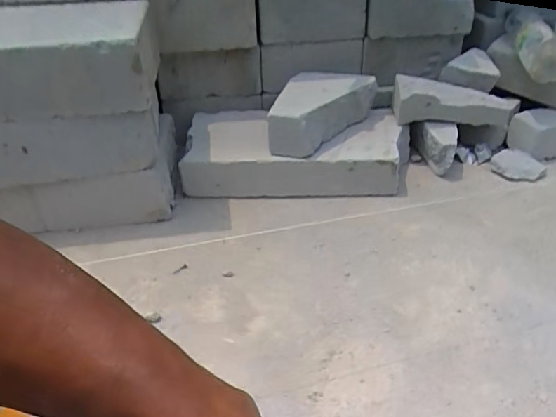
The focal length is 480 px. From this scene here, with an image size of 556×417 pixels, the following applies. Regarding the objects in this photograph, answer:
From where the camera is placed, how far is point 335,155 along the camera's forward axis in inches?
31.34

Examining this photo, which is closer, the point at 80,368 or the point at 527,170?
the point at 80,368

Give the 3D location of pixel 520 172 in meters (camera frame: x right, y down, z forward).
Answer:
(0.431, -0.064, 0.847)

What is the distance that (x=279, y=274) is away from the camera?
690mm

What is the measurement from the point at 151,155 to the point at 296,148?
0.232 m

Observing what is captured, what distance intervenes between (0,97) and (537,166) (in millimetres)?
874

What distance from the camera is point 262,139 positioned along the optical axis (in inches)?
32.40

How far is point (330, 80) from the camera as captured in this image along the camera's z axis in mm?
902

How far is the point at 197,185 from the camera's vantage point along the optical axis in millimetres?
832

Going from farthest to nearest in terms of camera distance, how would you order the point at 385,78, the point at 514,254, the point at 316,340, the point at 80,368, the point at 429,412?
1. the point at 385,78
2. the point at 514,254
3. the point at 316,340
4. the point at 429,412
5. the point at 80,368

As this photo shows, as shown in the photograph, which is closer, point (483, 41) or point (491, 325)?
point (491, 325)

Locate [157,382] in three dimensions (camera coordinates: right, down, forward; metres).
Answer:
(-0.057, 0.082, 0.230)

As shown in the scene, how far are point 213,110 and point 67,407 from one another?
0.784 metres

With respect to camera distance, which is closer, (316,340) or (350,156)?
(316,340)

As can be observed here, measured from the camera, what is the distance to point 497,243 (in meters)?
0.708

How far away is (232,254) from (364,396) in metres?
0.291

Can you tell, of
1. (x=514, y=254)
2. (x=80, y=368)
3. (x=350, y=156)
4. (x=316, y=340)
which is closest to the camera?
(x=80, y=368)

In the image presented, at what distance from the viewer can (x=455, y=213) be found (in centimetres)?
78.5

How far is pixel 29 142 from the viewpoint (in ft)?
2.299

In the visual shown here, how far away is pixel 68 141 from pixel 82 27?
0.539 feet

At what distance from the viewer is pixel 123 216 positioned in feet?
2.603

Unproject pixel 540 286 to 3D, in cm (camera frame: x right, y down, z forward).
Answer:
(35.5, 10.6, 64.4)

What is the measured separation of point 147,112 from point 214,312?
29.0cm
